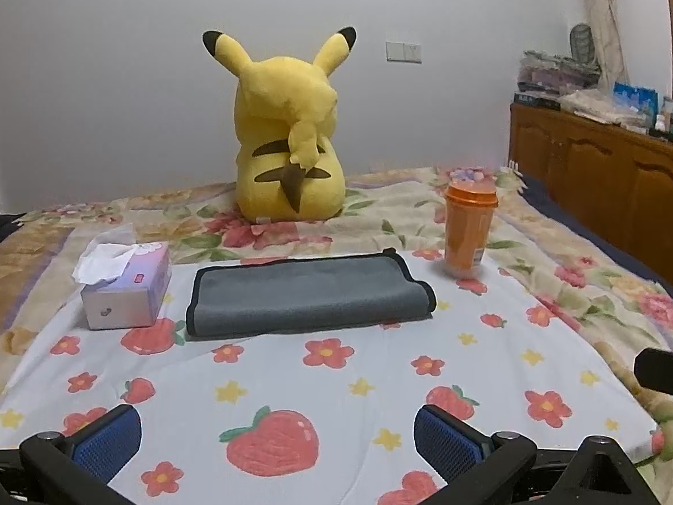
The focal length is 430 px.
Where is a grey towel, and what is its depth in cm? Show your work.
Pixel: (307, 295)
Opposite edges: (188, 307), (427, 282)
Apparent span = √((427 - 188)² + (307 - 282)²) = 240 px
Actual span ≈ 30.4 cm
Distance from the camera = focal length · actual span / apparent span = 430 · 30.4 / 240 = 54.5 cm
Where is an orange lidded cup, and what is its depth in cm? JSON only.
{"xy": [468, 229], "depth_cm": 56.9}
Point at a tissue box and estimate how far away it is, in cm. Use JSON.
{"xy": [127, 288], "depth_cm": 49.7}
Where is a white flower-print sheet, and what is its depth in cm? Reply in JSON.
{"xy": [334, 389], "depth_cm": 40.9}
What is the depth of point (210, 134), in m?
1.749
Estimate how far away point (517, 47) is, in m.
1.591
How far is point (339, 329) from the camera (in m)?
0.503
